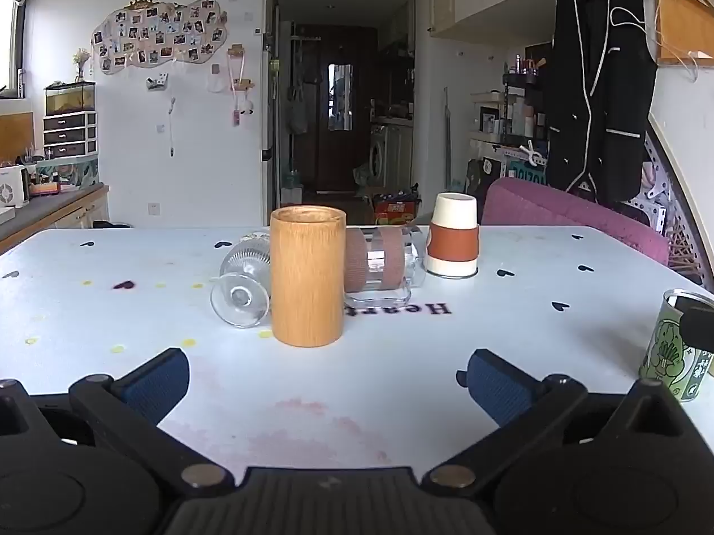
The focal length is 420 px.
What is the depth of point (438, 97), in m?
2.429
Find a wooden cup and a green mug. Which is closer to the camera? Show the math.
Wooden cup: pixel (305, 235), depth ≈ 35.4 cm
Green mug: pixel (673, 363), depth ≈ 26.8 cm
Compare the depths: 26.8 < 35.4
Answer: green mug
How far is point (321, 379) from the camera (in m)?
0.340
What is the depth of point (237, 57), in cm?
234.1
